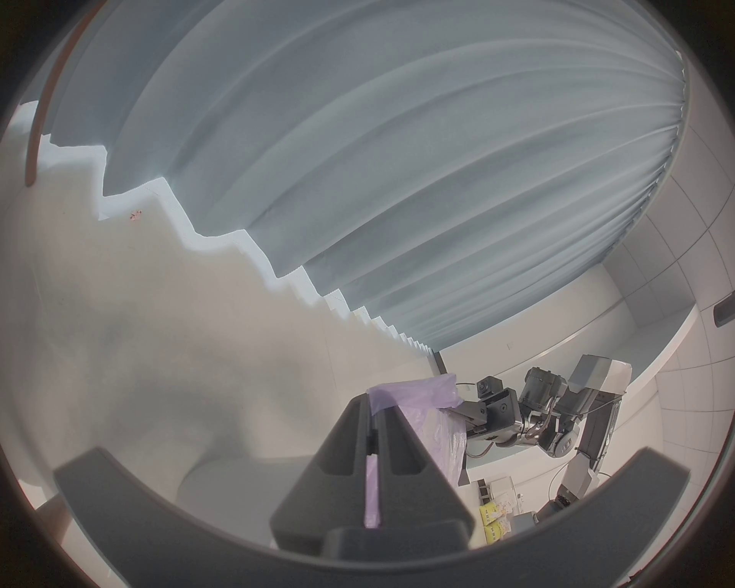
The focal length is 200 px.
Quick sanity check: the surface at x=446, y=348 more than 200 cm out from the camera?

Yep.

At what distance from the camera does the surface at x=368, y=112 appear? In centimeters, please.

27.4 cm.

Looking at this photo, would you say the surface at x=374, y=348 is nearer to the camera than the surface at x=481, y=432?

Nope.

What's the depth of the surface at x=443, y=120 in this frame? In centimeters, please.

30.6 cm.

